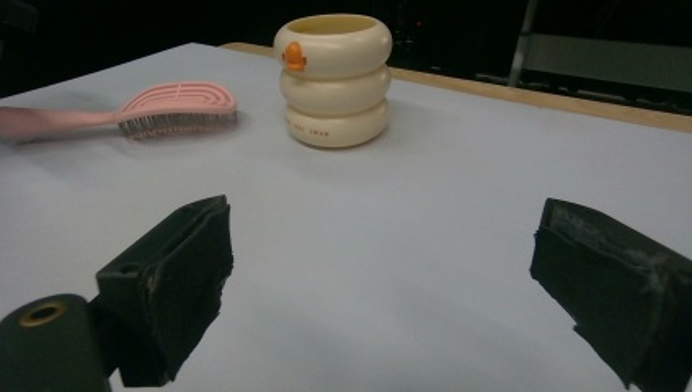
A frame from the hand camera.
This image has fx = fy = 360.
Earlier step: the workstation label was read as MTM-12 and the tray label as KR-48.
Which one is more distant from the lens: the cup at (335, 77) or the surface at (510, 121)?
The surface at (510, 121).
Which object, the surface at (518, 302) or the brush at (175, 102), has more distance to the camera?
The brush at (175, 102).
How far from the cup at (335, 77) is the brush at (175, 102)?
17.2 cm.
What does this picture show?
A pink hairbrush and a cream ringed cup with an orange beak sit on a white table, with two dark gripper fingers in the foreground.
Looking at this photo, what's the depth of the surface at (630, 95)?
156.1 cm.
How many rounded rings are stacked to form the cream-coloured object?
There are three rounded rings.
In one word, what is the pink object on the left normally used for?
Brushing
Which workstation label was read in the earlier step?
The workstation label was MTM-12.
